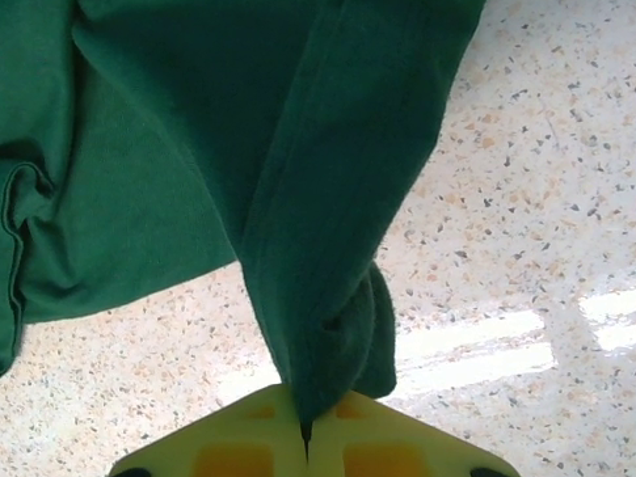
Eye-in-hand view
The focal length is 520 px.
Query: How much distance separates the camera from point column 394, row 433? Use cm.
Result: 7.3
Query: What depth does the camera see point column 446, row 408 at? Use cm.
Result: 22.4
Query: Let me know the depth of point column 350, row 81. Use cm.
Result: 15.3
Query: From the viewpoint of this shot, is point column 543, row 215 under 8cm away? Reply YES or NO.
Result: NO
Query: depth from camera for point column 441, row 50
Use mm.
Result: 166
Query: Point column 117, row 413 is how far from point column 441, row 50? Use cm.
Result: 24.4
